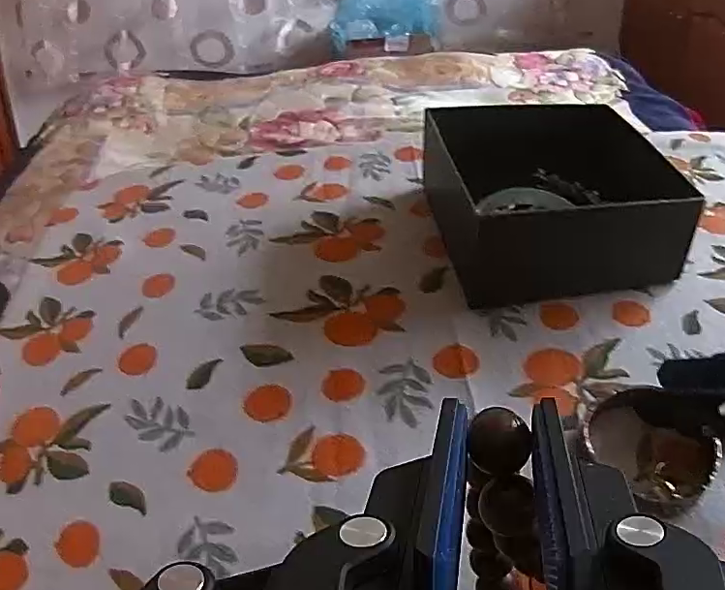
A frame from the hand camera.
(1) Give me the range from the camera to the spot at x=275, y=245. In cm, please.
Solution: About 35.0 cm from the camera.
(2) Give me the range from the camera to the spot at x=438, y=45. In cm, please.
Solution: About 201.6 cm from the camera.
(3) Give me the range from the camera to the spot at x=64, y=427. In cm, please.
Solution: About 25.0 cm from the camera.
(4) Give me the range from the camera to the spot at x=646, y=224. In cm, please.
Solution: About 27.2 cm from the camera.
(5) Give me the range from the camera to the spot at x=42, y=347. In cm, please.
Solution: About 29.0 cm from the camera.
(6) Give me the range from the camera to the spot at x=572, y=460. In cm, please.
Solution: About 9.4 cm from the camera.
